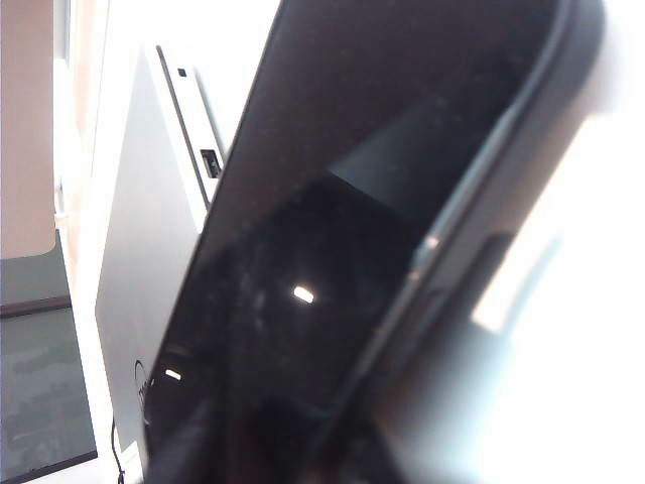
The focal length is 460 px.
Input: How far away from the viewer does point (x=50, y=439) sit? Use a full sentence.
Output: The estimated depth of point (x=50, y=439) from the camera is 2032 millimeters.
Input: How far off is point (x=135, y=126) from whoever took this picture? Use a full sentence.
Output: The estimated depth of point (x=135, y=126) from the camera is 213 millimeters.
Input: is point (x=433, y=421) behind point (x=588, y=346) depth-wise
(yes/no)
Output: Yes.
